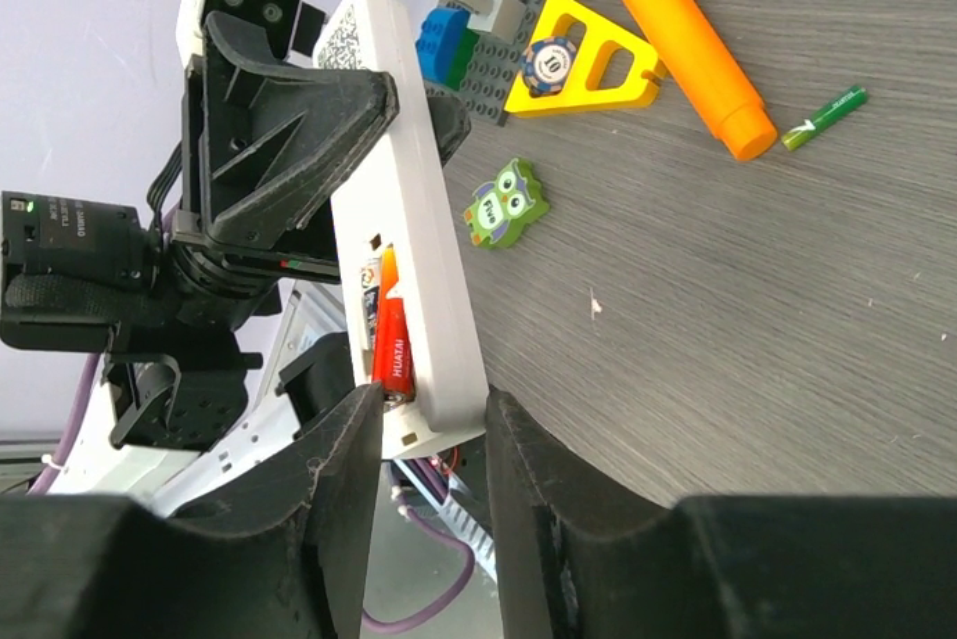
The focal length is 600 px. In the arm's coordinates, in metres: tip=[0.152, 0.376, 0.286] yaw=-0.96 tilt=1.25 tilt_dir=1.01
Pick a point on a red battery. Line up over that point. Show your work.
Red battery: pixel (391, 348)
Where the gripper would land: (431, 402)
Offset right in the image ≈ -0.011 m
Offset up in the image ≈ 0.014 m
Image right, in the arm's axes = (cos(yaw), sin(yaw)) = (cos(-0.96), sin(-0.96)) = (0.574, -0.819)
Image up, in the arm's axes = (-sin(yaw), cos(yaw)) = (0.819, 0.574)
Move = offset right × image right + offset up × image up = -0.011 × (0.574, -0.819) + 0.014 × (0.819, 0.574) = (0.005, 0.017) m
New position = tip + move = (0.152, 0.376) + (0.005, 0.017) = (0.157, 0.393) m
Distance to move = √(0.005² + 0.017²) = 0.018 m
Lined up to begin with (within 0.02 m)? 0.018 < 0.02, so yes
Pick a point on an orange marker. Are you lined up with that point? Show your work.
Orange marker: pixel (700, 71)
Where the gripper would land: (431, 402)
Offset right in the image ≈ -0.025 m (as if seen from straight overhead; perspective puts the point's pixel right of the landing spot)
Offset up in the image ≈ 0.209 m
Image right, in the arm's axes = (cos(yaw), sin(yaw)) = (cos(-0.96), sin(-0.96)) = (0.574, -0.819)
Image up, in the arm's axes = (-sin(yaw), cos(yaw)) = (0.819, 0.574)
Move = offset right × image right + offset up × image up = -0.025 × (0.574, -0.819) + 0.209 × (0.819, 0.574) = (0.157, 0.140) m
New position = tip + move = (0.152, 0.376) + (0.157, 0.140) = (0.309, 0.516) m
Distance to move = √(0.157² + 0.140²) = 0.210 m
Lined up (within 0.02 m)? 0.210 ≥ 0.02, so no
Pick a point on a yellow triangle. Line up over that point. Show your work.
Yellow triangle: pixel (587, 57)
Where the gripper would land: (431, 402)
Offset right in the image ≈ -0.110 m (as if seen from straight overhead; perspective puts the point's pixel right of the landing spot)
Offset up in the image ≈ 0.266 m
Image right, in the arm's axes = (cos(yaw), sin(yaw)) = (cos(-0.96), sin(-0.96)) = (0.574, -0.819)
Image up, in the arm's axes = (-sin(yaw), cos(yaw)) = (0.819, 0.574)
Move = offset right × image right + offset up × image up = -0.110 × (0.574, -0.819) + 0.266 × (0.819, 0.574) = (0.155, 0.243) m
New position = tip + move = (0.152, 0.376) + (0.155, 0.243) = (0.307, 0.619) m
Distance to move = √(0.155² + 0.243²) = 0.288 m
Lined up to begin with (within 0.02 m)? 0.288 ≥ 0.02, so no
